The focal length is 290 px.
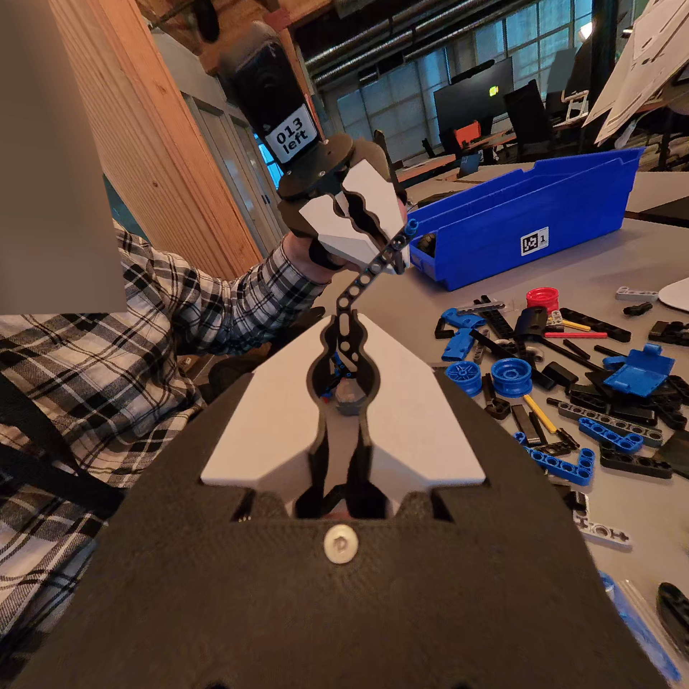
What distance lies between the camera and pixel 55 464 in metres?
0.209

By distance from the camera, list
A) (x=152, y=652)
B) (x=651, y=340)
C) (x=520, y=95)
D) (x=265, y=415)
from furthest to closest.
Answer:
(x=520, y=95), (x=651, y=340), (x=265, y=415), (x=152, y=652)

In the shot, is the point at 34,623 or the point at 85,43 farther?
the point at 85,43

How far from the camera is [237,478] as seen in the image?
64mm

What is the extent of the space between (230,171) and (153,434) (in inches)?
193.94

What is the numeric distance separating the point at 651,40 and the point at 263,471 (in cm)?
46.8

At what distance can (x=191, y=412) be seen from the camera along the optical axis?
0.307 metres

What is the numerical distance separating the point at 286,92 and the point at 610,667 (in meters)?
0.288

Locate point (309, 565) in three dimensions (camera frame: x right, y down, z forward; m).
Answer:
(-0.006, 0.036, 0.047)

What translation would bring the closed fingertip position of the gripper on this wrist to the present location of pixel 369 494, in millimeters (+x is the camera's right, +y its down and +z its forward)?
(19, 129, 67)

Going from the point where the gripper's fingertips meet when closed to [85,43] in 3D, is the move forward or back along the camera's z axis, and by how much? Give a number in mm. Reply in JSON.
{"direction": "forward", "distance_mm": 353}

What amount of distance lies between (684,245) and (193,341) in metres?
0.633

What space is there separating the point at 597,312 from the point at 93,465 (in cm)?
48.7

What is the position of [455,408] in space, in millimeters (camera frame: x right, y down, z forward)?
(31, 18, 82)

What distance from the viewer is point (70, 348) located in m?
0.247

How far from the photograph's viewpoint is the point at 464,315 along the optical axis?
0.367 m

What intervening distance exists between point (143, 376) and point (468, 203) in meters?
0.613

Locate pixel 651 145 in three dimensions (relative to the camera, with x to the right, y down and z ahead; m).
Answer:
(2.563, -1.662, 2.410)

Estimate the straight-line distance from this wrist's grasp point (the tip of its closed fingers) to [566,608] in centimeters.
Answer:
12.6

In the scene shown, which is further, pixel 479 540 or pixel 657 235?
pixel 657 235

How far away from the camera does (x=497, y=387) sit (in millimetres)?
255

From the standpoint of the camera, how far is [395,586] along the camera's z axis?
45 millimetres

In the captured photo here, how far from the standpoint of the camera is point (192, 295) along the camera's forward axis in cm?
39.1

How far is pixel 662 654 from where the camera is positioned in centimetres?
11.7

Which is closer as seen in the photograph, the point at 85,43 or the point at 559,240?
the point at 559,240

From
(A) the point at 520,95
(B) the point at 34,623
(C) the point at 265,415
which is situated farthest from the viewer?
(A) the point at 520,95

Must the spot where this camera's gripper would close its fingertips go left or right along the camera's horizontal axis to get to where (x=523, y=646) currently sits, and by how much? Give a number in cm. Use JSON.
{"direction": "right", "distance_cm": 2.4}
